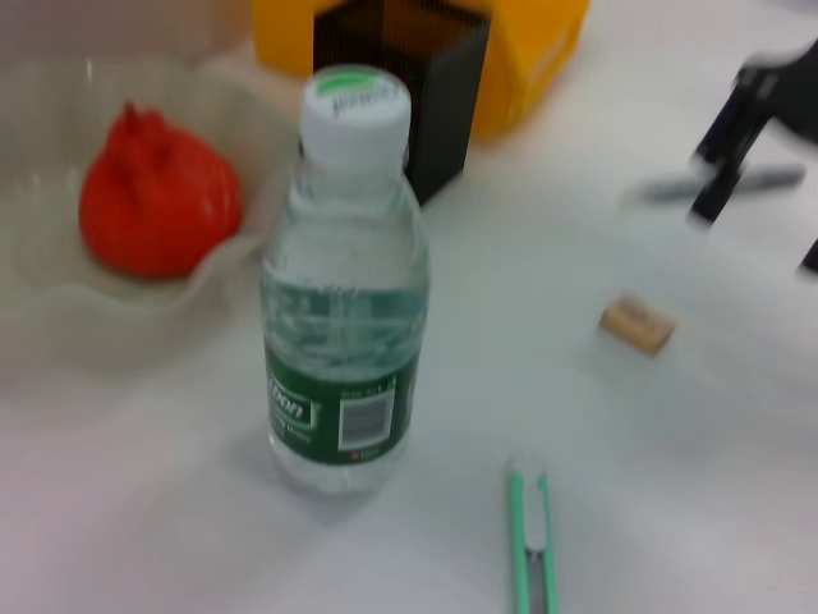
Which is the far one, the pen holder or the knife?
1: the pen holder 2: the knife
1
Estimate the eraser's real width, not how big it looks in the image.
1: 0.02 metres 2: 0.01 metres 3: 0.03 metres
3
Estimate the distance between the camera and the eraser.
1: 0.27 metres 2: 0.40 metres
2
